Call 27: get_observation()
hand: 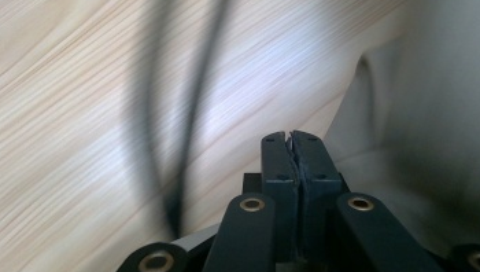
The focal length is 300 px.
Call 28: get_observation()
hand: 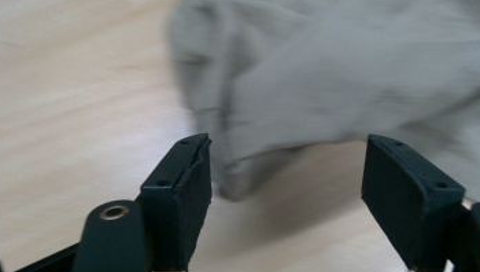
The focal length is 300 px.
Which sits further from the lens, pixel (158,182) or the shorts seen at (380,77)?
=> shorts seen at (380,77)
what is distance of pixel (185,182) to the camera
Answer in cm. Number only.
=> 7.5
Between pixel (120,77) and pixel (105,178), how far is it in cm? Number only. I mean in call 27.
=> 4.5
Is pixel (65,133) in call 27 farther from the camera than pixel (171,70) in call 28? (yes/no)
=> no
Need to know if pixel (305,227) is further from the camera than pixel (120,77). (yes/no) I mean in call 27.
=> no
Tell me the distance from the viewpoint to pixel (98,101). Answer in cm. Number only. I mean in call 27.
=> 13.4
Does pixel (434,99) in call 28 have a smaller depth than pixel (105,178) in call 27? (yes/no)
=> no
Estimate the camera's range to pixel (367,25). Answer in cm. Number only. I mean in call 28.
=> 21.4
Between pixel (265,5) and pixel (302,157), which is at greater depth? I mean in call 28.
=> pixel (265,5)
